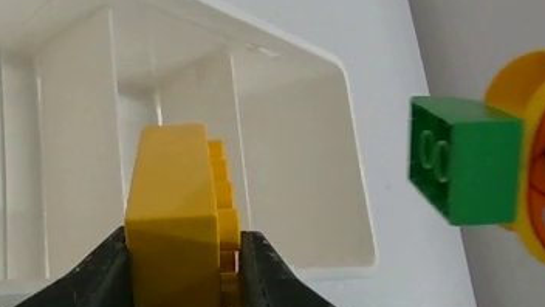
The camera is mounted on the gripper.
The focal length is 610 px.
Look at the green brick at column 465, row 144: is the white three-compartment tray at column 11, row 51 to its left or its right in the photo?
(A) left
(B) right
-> (A) left
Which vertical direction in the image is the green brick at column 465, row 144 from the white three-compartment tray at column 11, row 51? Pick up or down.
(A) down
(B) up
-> (A) down
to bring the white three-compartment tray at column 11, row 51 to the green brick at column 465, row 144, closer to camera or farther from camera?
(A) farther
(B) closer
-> (B) closer
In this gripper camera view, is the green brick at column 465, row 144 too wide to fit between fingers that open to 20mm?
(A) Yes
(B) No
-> (A) Yes
